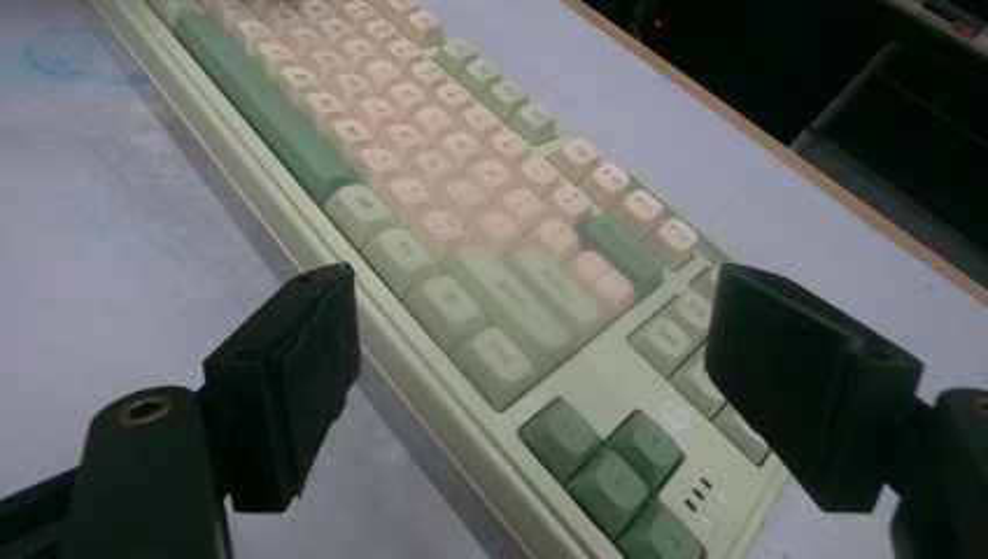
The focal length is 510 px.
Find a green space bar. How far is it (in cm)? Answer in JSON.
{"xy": [283, 126], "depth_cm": 18.7}
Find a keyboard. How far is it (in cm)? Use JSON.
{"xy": [408, 171], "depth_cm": 19.7}
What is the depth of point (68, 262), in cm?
15.5
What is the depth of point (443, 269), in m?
0.17
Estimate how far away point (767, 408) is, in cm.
8.3
